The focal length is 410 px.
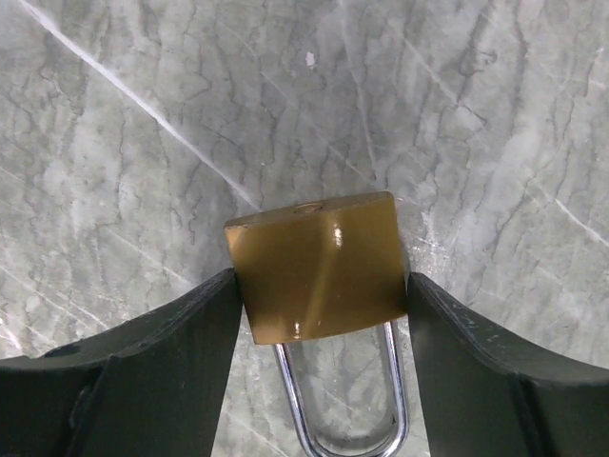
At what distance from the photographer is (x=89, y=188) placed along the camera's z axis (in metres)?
0.15

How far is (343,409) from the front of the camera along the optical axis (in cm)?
17.1

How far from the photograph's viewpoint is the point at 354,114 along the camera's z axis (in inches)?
5.49

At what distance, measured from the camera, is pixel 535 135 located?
13.9 centimetres

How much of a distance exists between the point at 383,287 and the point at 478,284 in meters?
0.04

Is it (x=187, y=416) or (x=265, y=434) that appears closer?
(x=187, y=416)

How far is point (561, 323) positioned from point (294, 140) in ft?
0.42

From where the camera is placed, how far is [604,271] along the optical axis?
0.15 meters

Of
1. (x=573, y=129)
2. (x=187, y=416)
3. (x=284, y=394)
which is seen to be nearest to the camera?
(x=187, y=416)

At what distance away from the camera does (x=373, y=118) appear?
14.0 cm

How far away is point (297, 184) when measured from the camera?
0.15 metres

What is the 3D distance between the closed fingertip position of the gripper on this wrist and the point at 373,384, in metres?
0.05

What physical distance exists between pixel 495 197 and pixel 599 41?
62mm

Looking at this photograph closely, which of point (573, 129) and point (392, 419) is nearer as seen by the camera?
point (573, 129)

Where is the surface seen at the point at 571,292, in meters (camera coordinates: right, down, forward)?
(0.107, 0.026, 0.155)

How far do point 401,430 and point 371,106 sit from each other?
135 millimetres

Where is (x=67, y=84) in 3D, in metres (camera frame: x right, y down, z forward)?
(-0.077, -0.047, 0.140)

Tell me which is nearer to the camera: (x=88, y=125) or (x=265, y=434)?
(x=88, y=125)

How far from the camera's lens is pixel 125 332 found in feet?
0.29

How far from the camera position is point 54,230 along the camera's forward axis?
0.15 m

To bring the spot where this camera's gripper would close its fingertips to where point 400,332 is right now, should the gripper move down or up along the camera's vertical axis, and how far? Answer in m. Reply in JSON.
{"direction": "down", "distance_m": 0.023}

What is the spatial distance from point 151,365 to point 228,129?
0.09 m

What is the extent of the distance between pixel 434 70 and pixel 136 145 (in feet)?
0.34

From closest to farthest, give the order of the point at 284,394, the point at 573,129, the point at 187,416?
the point at 187,416
the point at 573,129
the point at 284,394

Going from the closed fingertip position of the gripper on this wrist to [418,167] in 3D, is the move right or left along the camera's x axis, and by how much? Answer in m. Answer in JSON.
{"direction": "right", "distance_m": 0.033}

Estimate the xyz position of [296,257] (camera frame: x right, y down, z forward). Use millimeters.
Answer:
(-2, 9, 133)

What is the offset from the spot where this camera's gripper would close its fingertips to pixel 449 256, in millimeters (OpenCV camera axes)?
(47, -8, 3)
